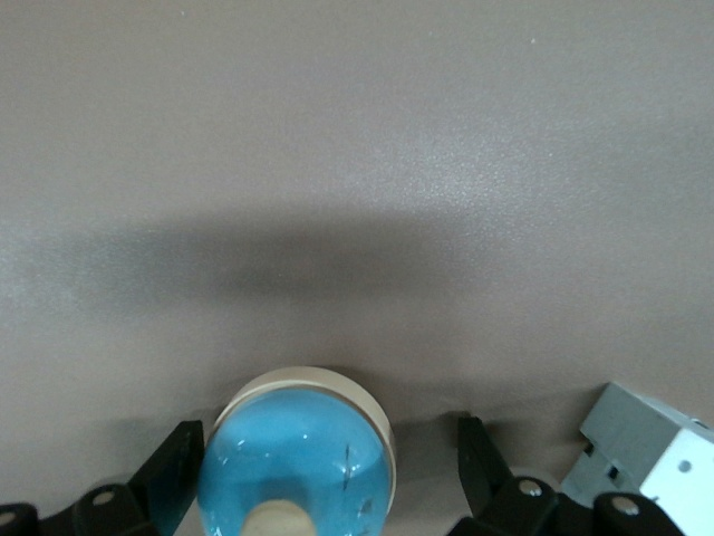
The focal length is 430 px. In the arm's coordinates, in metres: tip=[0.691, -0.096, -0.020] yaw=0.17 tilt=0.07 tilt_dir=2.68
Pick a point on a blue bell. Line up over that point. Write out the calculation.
Blue bell: pixel (297, 446)
Going straight down, the gripper lands at: (331, 427)
Error right in the picture ≈ -0.003 m
Error up in the picture ≈ 0.017 m, ignoring height (the point only appears below the landing spot because of the viewpoint)
Picture right, in the arm's axes = (cos(yaw), sin(yaw)) = (cos(0.17), sin(0.17)) = (0.986, 0.169)
Picture up, in the arm's axes = (-sin(yaw), cos(yaw)) = (-0.169, 0.986)
Move = error right × picture right + error up × picture up = -0.003 × (0.986, 0.169) + 0.017 × (-0.169, 0.986) = (-0.006, 0.016) m
Goal = tip + move = (0.691, -0.096) + (-0.006, 0.016) = (0.685, -0.080) m
Distance to move = √((-0.006)² + 0.016²) = 0.017 m
Lined up already (within 0.02 m)? 0.017 < 0.02, so yes
